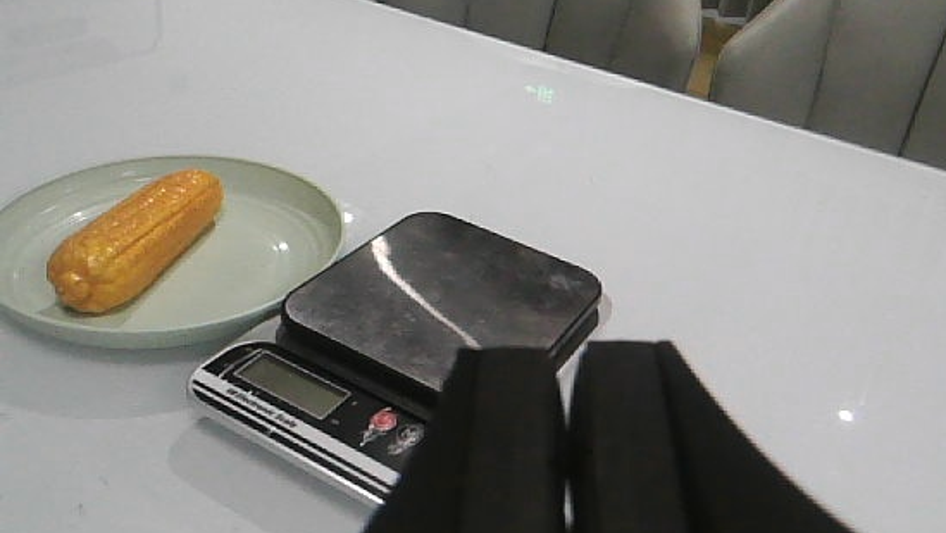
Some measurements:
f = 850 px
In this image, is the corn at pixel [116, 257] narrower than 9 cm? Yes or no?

yes

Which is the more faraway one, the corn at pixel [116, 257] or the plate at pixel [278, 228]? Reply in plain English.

The plate lies farther out.

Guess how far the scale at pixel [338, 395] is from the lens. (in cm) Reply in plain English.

The camera is 40.2 cm from the scale at pixel [338, 395].

